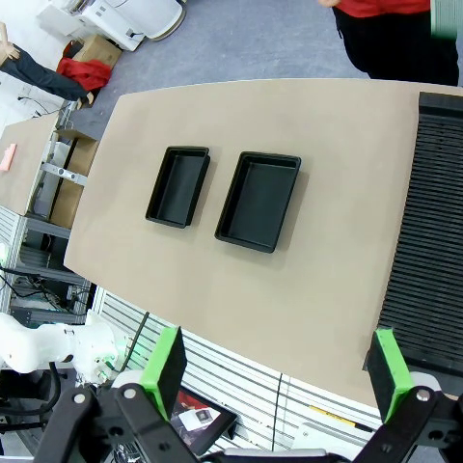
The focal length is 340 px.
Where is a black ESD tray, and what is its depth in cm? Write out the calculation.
Pixel: (180, 177)
Edges: (166, 224), (190, 146)
Apparent size = √((190 - 166)² + (224 - 146)²) = 82 px
Actual size ≈ 19.2 cm
Depth = focal length × actual size / apparent size = 340 × 19.2 / 82 = 79.6 cm
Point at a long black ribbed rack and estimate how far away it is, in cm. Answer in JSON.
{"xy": [450, 248], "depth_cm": 49.3}
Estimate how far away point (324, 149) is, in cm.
65.2
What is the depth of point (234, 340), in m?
0.655
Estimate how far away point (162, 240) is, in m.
0.791
